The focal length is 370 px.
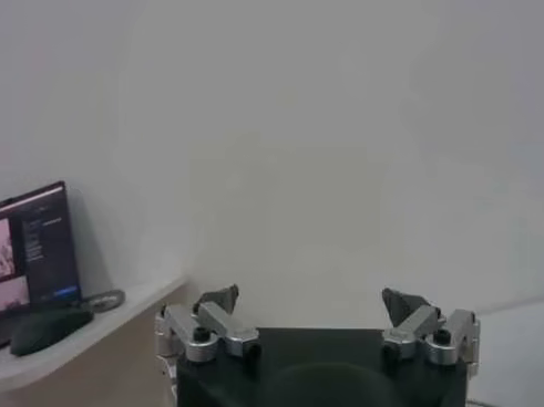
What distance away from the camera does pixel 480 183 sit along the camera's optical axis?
57.7cm

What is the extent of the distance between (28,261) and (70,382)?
0.30 meters

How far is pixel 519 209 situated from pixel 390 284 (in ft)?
0.81

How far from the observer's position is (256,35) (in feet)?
2.12

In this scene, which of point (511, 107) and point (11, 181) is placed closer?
point (511, 107)

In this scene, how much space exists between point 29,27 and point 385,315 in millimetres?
906

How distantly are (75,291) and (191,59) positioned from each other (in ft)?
1.68

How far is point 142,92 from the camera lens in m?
0.72

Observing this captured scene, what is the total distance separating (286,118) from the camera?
651 mm

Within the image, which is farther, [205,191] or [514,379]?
[205,191]

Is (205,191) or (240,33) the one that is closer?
(240,33)

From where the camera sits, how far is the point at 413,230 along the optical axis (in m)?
0.61

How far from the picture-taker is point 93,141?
2.516 feet

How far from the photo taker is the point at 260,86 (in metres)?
0.66

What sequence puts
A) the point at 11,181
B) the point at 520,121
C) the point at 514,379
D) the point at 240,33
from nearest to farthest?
the point at 514,379, the point at 520,121, the point at 240,33, the point at 11,181

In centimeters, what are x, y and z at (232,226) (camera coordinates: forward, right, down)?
(70.7, -7.5, 4.4)

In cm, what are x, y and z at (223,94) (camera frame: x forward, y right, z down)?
(67.8, -8.8, -20.0)

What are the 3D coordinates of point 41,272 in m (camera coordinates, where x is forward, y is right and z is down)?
(0.781, -0.474, 0.143)

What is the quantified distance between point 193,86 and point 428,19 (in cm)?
42.4

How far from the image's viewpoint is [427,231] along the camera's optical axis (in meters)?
0.61

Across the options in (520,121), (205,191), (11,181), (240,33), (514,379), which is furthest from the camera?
(11,181)

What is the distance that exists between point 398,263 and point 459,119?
0.862 feet

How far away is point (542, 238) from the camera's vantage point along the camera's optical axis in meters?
0.56
